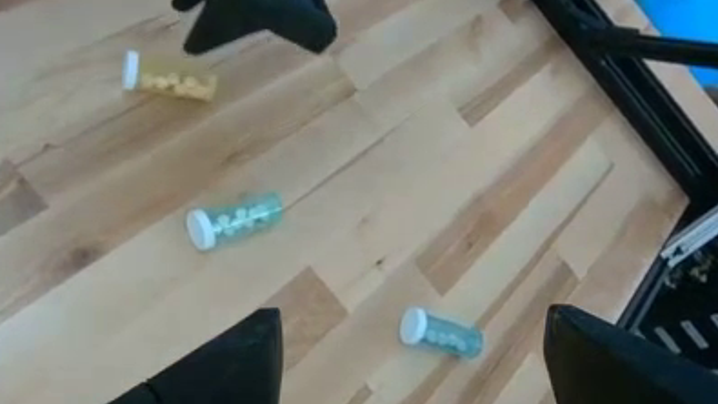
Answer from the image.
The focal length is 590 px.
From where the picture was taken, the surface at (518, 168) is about 574 millimetres away.
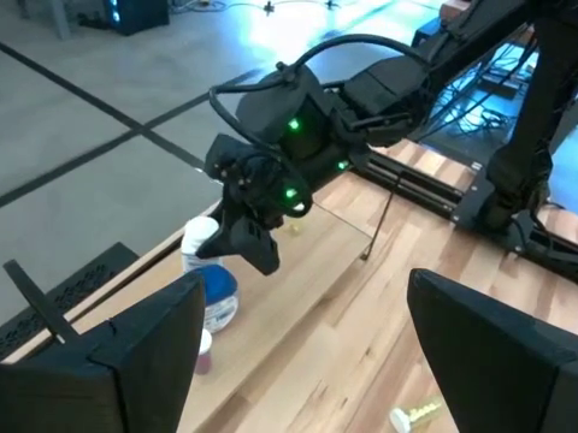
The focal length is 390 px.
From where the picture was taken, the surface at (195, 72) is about 2798 millimetres away.
